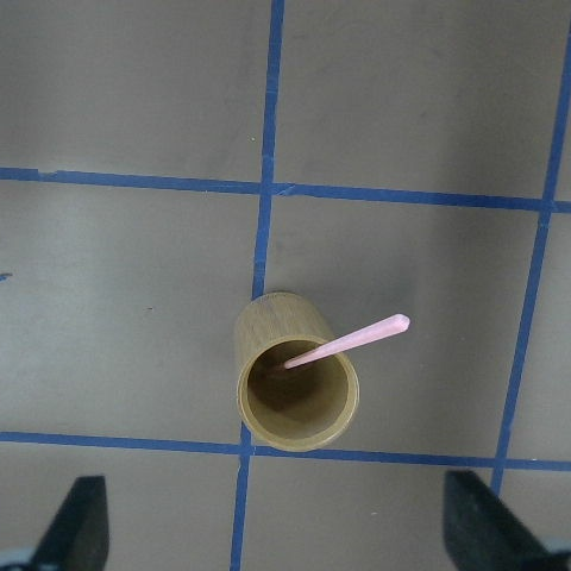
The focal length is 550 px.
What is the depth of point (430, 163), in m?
0.459
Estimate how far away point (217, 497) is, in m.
0.524
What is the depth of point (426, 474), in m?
0.519
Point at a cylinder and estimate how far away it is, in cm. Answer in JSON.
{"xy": [297, 409], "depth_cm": 42.5}
